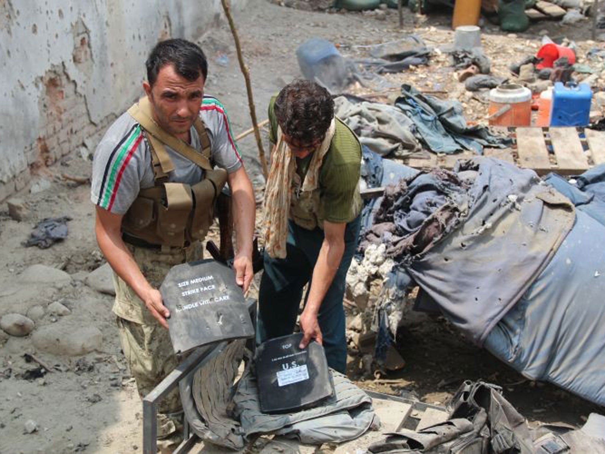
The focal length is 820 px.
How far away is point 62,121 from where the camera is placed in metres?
6.82

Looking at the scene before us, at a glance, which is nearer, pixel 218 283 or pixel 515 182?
pixel 218 283

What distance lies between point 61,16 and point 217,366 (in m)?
4.37

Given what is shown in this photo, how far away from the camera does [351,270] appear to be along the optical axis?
4848mm

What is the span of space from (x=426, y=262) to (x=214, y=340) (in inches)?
74.6

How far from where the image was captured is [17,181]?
247 inches

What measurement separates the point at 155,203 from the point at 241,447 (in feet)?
3.20

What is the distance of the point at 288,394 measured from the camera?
10.7ft

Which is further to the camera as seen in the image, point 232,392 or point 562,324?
point 562,324

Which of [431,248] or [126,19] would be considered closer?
[431,248]

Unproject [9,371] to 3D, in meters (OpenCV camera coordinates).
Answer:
(-1.65, 0.81, 4.63)

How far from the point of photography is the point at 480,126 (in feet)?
24.1

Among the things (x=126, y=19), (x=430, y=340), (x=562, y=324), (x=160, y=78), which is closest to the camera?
(x=160, y=78)

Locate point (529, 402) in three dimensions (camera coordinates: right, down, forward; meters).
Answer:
(1.34, 1.03, 4.84)

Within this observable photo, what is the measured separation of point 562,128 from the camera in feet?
23.2

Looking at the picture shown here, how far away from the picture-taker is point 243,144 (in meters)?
7.91

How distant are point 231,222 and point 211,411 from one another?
815 millimetres

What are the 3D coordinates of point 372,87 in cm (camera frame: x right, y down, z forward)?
(86, -170, 1001)

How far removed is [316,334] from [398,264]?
1.32 metres

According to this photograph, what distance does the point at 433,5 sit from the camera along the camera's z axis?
13.4 metres

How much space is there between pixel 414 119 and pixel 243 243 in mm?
4524

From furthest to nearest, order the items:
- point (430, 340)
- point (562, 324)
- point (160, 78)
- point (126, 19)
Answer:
point (126, 19), point (430, 340), point (562, 324), point (160, 78)

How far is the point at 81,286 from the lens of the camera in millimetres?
5328
